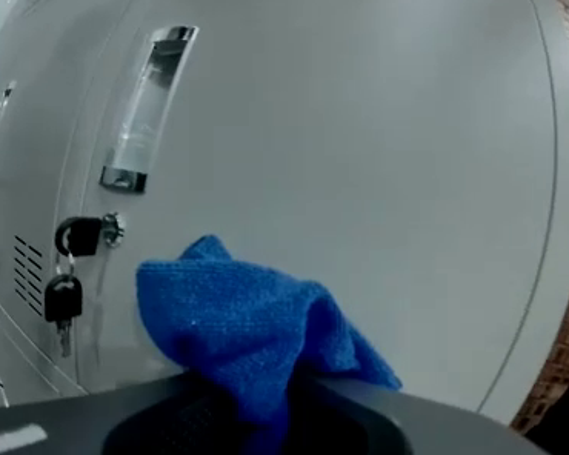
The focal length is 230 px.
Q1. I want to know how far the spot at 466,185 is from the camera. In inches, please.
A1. 3.4

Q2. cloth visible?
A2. Yes

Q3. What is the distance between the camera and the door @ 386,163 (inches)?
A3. 3.6

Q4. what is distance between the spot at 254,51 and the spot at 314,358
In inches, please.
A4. 5.7

